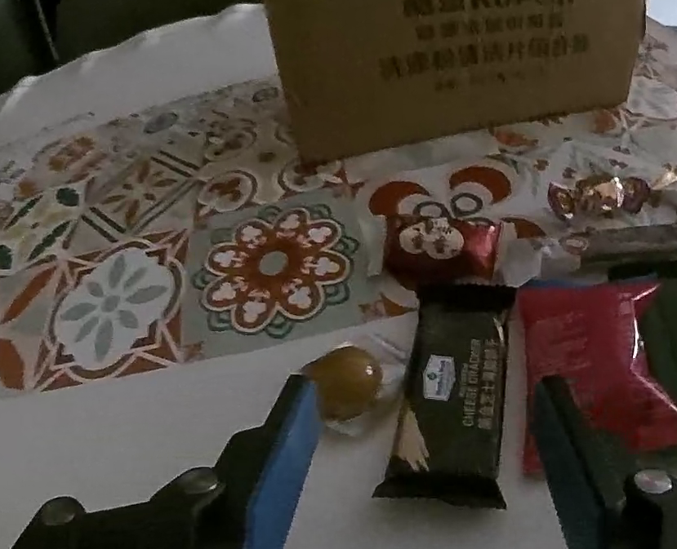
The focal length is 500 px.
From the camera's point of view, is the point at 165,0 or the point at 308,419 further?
the point at 165,0

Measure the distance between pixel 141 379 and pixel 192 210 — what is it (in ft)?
0.38

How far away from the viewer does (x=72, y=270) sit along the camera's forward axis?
268 millimetres

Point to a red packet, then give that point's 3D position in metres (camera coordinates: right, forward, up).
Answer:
[594,360], at (0.083, 0.148, -0.029)

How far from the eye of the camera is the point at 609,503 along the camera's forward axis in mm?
66

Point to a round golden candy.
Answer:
(349, 379)

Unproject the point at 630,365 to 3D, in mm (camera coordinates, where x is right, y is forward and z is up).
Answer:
(92, 140, -30)

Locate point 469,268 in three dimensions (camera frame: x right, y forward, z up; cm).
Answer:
(5.3, 20.1, 0.2)

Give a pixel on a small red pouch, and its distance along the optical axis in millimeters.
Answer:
(443,246), 203 millimeters

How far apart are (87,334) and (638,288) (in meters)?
0.25

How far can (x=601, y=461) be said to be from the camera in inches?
2.94

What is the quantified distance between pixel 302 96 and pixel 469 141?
0.10 metres

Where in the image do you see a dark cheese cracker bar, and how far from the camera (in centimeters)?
[452, 398], 16.3 centimeters

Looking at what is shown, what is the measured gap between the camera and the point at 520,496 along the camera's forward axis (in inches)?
5.64

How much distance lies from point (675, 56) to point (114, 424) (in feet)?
1.63

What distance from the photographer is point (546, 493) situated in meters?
0.14

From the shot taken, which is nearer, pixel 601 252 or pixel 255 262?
pixel 601 252

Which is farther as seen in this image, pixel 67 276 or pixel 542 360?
pixel 67 276

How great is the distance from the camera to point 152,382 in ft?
0.67

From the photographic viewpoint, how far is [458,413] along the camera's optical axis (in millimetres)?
159

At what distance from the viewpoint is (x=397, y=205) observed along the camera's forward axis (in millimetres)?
254
